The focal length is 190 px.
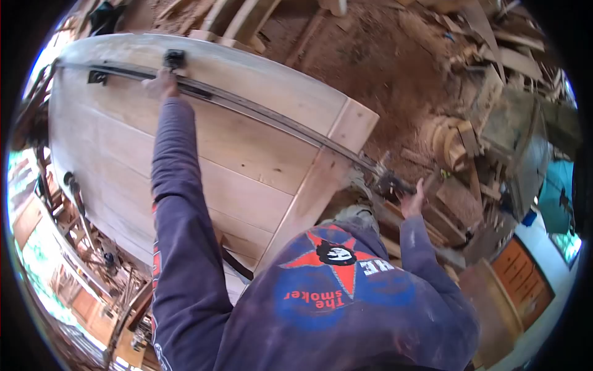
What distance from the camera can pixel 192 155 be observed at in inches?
11.53

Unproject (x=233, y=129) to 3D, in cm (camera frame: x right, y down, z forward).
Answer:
(-16.5, -15.5, 44.9)

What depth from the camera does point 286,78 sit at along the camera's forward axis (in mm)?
384

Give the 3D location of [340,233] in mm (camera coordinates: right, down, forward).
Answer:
(95, 100, 419)

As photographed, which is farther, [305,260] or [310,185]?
[310,185]

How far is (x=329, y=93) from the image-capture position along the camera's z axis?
0.405 m

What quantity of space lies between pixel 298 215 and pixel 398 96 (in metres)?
1.173

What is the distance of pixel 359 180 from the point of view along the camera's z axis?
73.5 centimetres

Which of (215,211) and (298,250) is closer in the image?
(298,250)

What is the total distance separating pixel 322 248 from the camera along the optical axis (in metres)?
0.347

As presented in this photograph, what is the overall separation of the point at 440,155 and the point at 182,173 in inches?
54.10

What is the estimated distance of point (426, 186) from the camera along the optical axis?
1250 mm

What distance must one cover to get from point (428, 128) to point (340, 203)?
107.3 cm

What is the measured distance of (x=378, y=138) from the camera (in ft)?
4.028

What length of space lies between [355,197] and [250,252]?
40.4cm

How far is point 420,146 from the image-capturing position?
115.6 centimetres

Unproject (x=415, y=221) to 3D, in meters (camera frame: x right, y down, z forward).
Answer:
(0.363, 0.100, 0.501)

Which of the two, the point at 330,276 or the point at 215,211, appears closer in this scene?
the point at 330,276

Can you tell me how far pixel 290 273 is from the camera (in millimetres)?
272

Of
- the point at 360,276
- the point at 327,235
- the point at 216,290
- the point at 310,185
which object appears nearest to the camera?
the point at 216,290

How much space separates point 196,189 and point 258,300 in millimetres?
180

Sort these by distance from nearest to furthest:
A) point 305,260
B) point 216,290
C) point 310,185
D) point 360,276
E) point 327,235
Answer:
point 216,290
point 360,276
point 305,260
point 327,235
point 310,185

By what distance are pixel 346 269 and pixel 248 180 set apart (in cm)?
35.5
